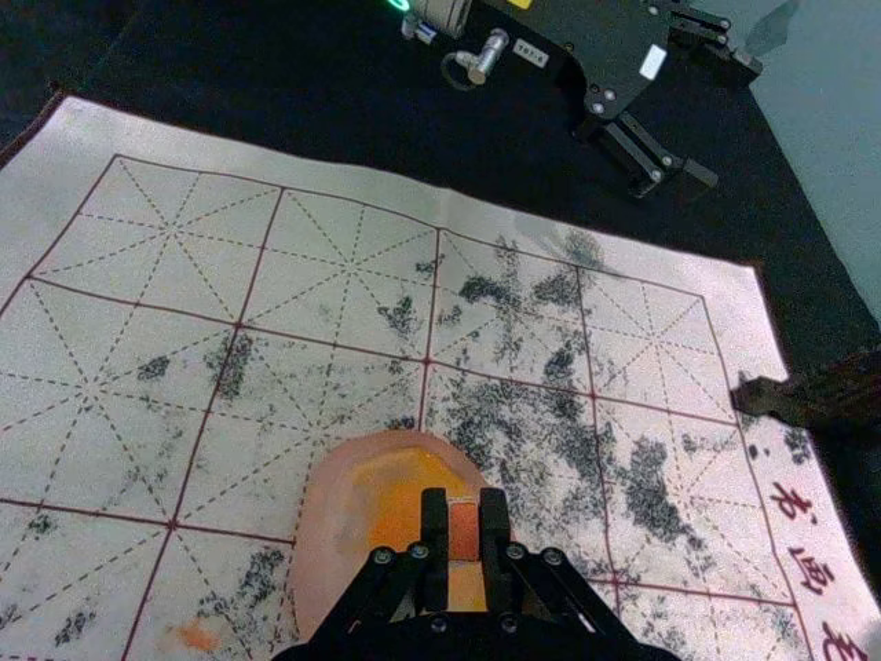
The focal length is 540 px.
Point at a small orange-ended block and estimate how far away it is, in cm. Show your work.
Position in the image: (463, 512)
Endpoints: (463, 501), (463, 559)
Span in pixels = 559 - 501 = 58 px
Actual span ≈ 1.6 cm
Depth = focal length × actual span / span in pixels = 540 × 1.6 / 58 = 14.9 cm
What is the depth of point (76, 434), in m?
0.23
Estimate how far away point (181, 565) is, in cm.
21.1
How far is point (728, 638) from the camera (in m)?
0.25
